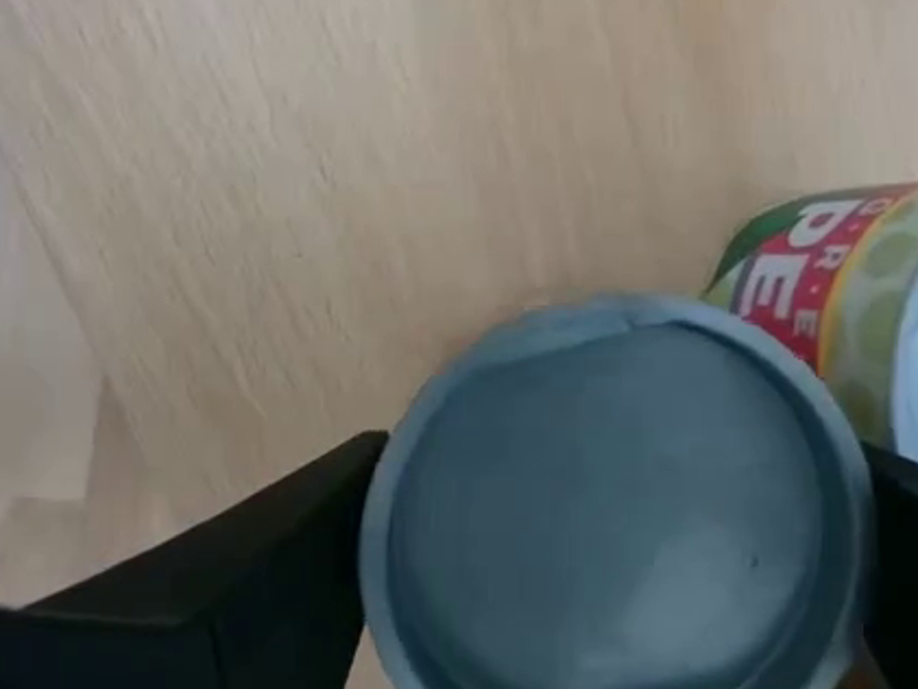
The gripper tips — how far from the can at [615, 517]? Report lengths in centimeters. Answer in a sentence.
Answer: Measured at the fingertips, my distance to the can at [615, 517] is 1.9 cm.
